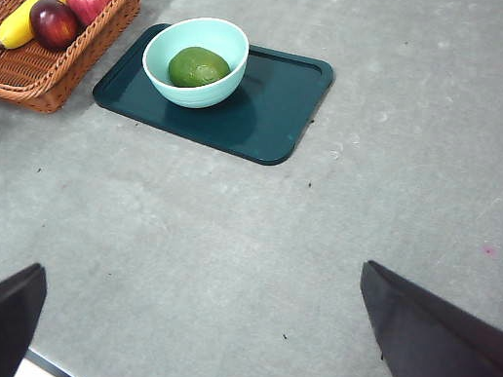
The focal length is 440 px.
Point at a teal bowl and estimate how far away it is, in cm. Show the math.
Location: (216, 35)
Opposite edges: (156, 89), (242, 32)
Span in pixels = sqrt((242 - 156)^2 + (89 - 32)^2) = 103 px
True span: about 11.7 cm
Distance = focal length * true span / span in pixels = 440 * 11.7 / 103 = 50.0 cm
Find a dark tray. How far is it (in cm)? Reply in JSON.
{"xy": [257, 124], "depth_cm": 49.0}
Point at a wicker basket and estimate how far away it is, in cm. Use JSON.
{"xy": [38, 87], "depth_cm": 48.8}
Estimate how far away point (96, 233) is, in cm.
44.0
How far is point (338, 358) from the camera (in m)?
0.342
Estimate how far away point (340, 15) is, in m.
0.580
